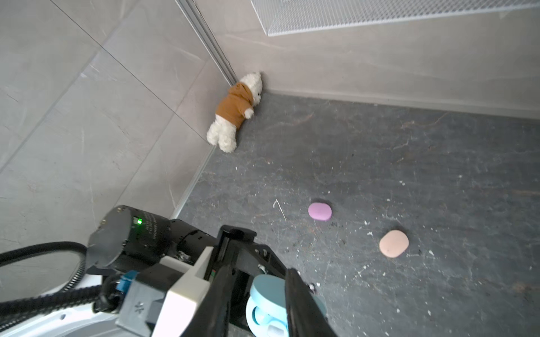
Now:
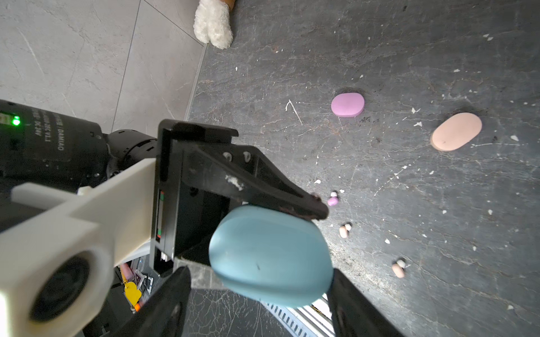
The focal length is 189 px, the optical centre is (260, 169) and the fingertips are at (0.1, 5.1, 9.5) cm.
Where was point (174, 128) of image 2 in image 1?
[230, 231]
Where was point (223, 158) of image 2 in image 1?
[255, 253]
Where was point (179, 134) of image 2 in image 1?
[231, 235]
